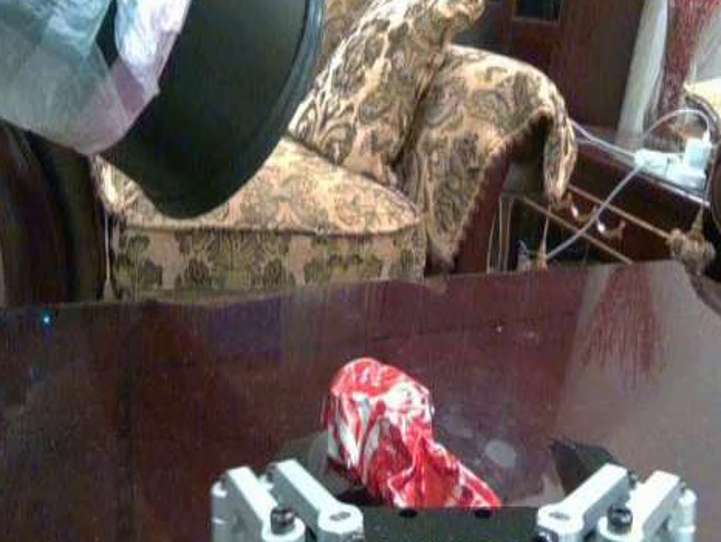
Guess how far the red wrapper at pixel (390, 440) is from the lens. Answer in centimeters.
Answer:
22.5 cm
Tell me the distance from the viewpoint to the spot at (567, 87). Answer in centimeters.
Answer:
211.2 cm
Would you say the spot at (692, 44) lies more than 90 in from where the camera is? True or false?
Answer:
false
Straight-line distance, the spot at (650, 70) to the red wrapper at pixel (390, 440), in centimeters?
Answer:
237.5 cm
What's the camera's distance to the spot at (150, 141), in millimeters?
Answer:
367 mm
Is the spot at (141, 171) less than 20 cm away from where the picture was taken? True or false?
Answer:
false
